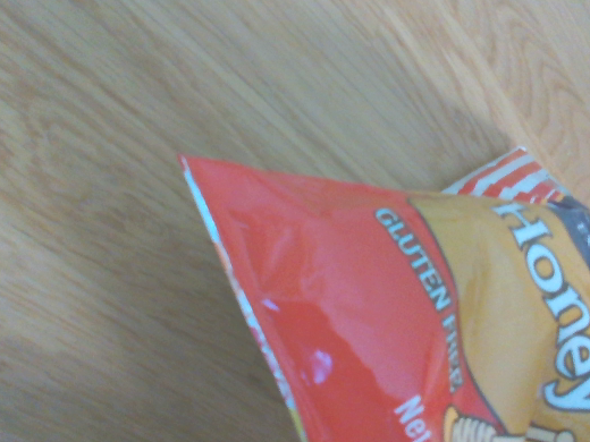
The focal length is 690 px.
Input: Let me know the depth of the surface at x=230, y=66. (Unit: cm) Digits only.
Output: 13.8
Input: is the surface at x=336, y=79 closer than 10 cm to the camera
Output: Nope
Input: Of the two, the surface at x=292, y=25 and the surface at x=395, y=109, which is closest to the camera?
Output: surface at x=292, y=25
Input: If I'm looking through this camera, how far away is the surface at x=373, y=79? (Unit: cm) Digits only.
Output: 17.3
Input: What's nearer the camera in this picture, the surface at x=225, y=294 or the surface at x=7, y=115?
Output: surface at x=7, y=115
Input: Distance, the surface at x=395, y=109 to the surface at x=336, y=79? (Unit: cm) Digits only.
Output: 2.3
